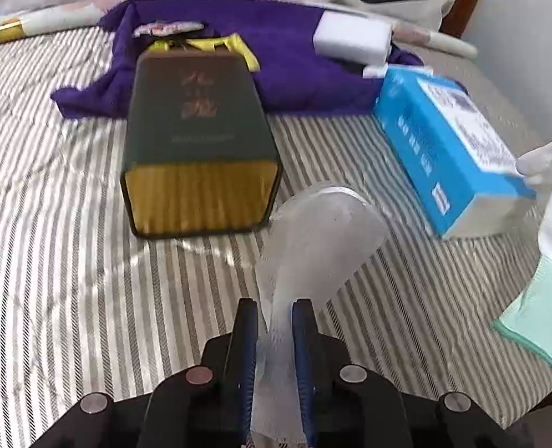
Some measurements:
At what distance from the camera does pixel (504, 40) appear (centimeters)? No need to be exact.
Close to 56 centimeters.
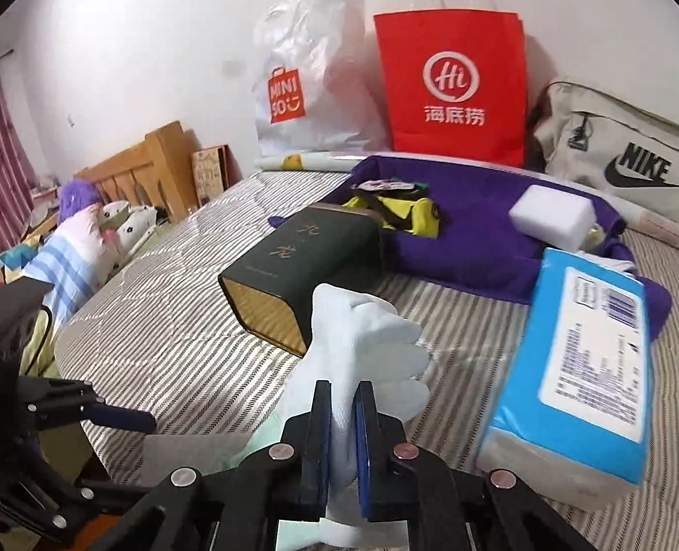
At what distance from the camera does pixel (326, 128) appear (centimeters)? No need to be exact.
Close to 50 centimeters.
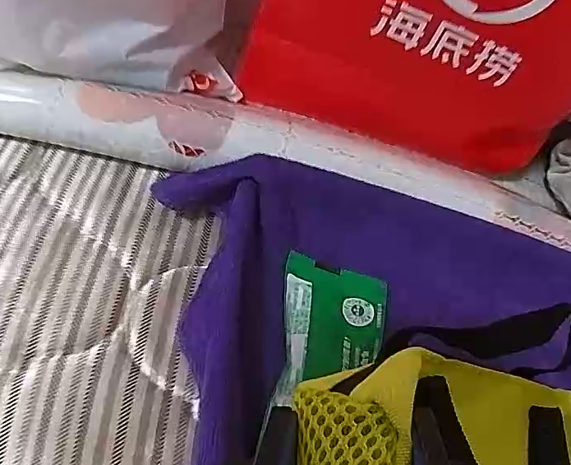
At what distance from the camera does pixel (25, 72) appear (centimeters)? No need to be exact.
Close to 24 centimeters.
